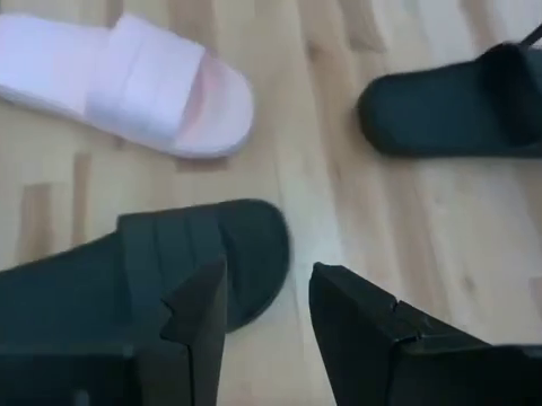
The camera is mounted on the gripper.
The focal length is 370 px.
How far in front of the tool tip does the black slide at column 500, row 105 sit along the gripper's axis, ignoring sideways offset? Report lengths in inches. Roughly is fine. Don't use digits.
Nine inches
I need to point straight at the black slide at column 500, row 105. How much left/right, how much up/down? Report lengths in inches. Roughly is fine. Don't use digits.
Nine inches to the right and one inch up
